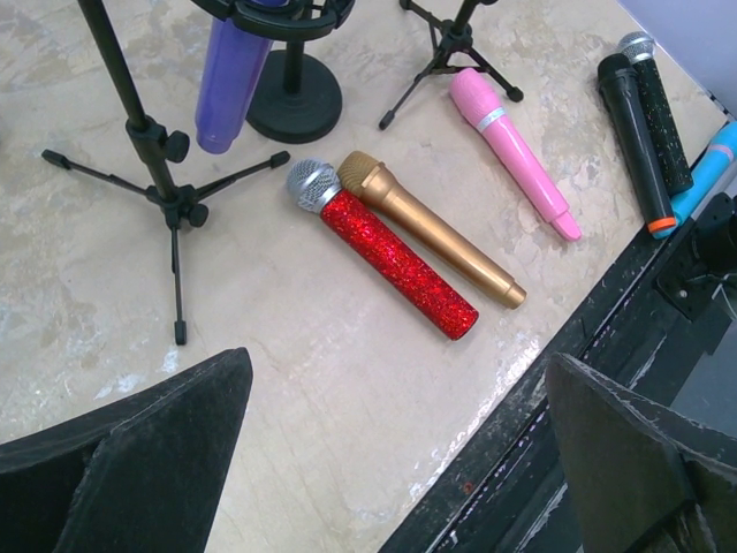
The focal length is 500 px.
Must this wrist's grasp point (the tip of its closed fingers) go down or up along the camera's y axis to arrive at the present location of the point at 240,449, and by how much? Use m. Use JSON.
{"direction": "down", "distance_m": 0.126}

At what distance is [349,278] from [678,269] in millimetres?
411

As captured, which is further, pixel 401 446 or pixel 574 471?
pixel 401 446

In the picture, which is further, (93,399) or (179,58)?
(179,58)

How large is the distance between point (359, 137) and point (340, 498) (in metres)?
0.370

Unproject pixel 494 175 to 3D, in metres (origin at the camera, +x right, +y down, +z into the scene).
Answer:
(0.151, -0.120, 0.578)

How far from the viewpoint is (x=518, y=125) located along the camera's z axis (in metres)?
0.607

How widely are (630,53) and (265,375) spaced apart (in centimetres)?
62.0

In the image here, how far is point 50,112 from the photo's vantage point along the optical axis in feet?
1.638

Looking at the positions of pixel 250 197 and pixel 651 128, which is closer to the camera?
pixel 250 197

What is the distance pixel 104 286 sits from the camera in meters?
0.463

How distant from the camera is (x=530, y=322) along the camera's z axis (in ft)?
1.747

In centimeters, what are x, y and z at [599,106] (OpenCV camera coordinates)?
(31.4, -23.1, 64.3)

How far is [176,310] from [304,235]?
0.450ft

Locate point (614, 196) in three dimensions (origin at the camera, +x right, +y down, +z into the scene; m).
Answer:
(0.316, -0.103, 0.606)

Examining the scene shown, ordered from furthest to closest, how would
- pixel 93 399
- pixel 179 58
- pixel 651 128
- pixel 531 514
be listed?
1. pixel 651 128
2. pixel 179 58
3. pixel 531 514
4. pixel 93 399

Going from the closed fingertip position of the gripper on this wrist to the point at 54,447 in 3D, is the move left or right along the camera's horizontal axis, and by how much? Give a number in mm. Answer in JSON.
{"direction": "left", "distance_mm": 57}

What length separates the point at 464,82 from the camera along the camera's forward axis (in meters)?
0.563

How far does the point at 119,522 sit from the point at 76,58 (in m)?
0.559

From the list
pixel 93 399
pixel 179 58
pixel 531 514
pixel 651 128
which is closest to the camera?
pixel 93 399

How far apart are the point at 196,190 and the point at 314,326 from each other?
0.164 metres

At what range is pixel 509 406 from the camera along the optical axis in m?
0.504

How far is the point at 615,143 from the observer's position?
0.632m

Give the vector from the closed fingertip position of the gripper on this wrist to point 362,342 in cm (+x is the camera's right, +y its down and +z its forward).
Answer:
(-1.4, 4.0, 34.3)

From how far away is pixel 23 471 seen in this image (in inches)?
2.68

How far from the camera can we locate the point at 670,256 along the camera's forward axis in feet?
1.922

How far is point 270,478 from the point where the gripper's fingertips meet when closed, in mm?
344
